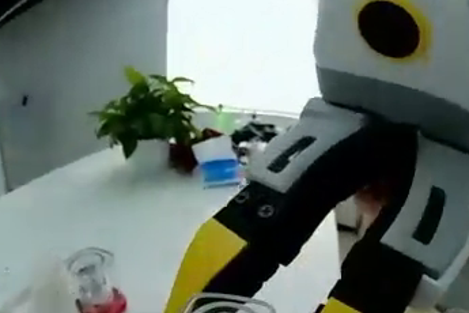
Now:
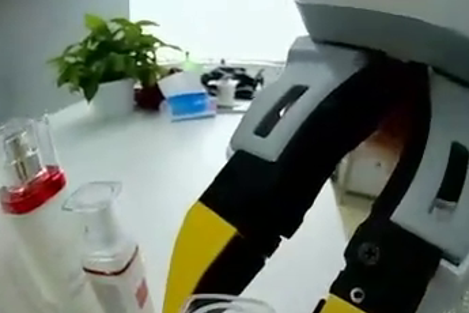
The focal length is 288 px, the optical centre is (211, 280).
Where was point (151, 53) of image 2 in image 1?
[187, 113]
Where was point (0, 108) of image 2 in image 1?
[38, 138]
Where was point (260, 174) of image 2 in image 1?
moved
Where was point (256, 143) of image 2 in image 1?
moved
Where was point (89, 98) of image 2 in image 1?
[127, 154]
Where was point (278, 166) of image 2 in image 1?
moved
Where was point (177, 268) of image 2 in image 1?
moved
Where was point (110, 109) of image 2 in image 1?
[147, 164]
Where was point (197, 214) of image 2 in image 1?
moved
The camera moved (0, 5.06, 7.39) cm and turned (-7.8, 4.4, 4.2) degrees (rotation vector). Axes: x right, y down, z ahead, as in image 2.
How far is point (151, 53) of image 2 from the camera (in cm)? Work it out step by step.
Same point in image 1: (187, 113)
Lens distortion: too large to triangulate
Depth ≈ 67.7 cm
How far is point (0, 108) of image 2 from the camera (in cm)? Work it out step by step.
Same point in image 1: (38, 138)
Lens distortion: too large to triangulate
Depth ≈ 185.8 cm
